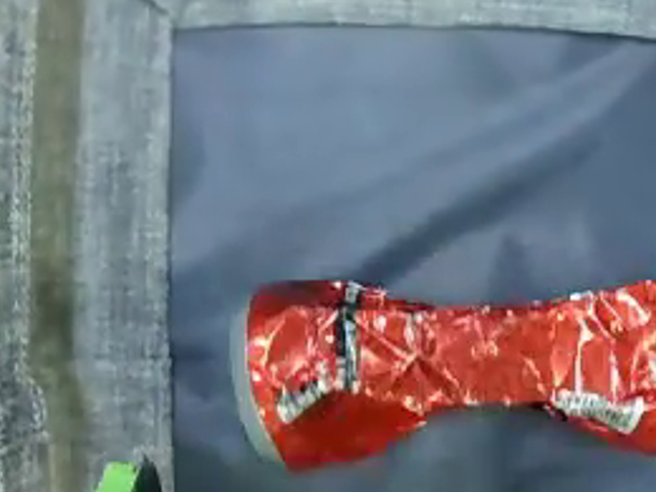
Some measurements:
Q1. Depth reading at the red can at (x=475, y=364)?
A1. The depth is 230 millimeters.

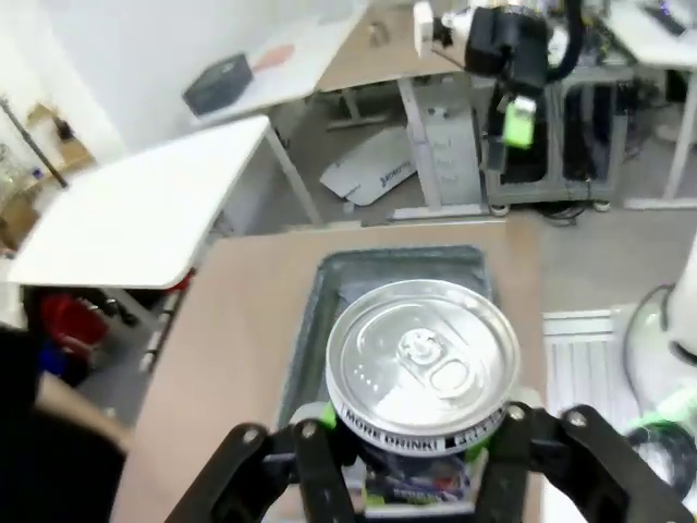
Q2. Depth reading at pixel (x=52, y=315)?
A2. The depth is 1565 millimeters.

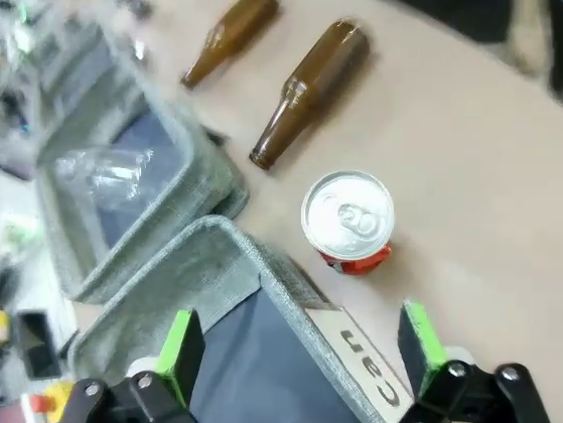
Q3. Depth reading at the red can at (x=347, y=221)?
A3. The depth is 205 millimeters.

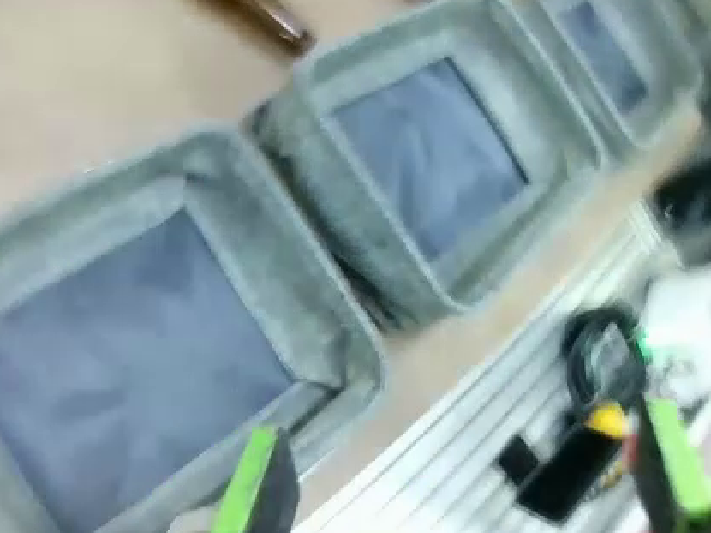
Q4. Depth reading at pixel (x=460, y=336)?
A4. The depth is 550 millimeters.

